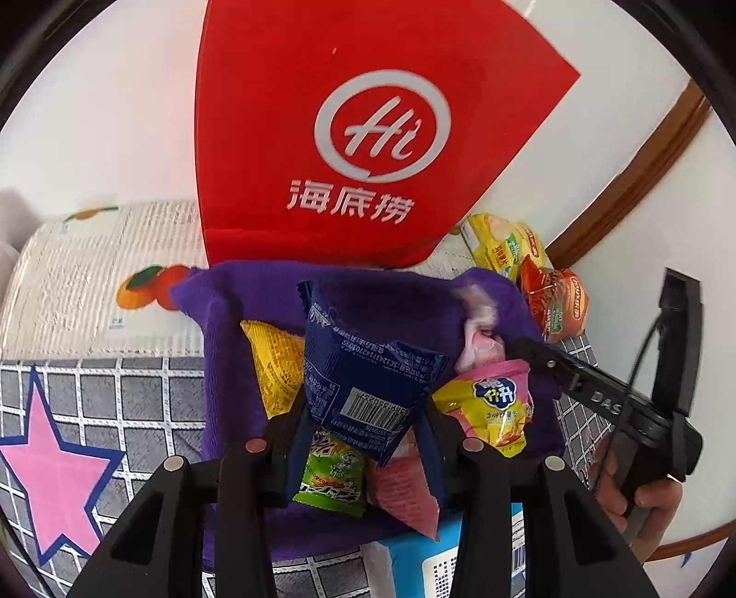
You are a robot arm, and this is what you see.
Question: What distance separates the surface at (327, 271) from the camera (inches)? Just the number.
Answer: 8.9

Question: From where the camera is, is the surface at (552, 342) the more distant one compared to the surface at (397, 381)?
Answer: Yes

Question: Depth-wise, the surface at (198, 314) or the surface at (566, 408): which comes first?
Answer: surface at (198, 314)

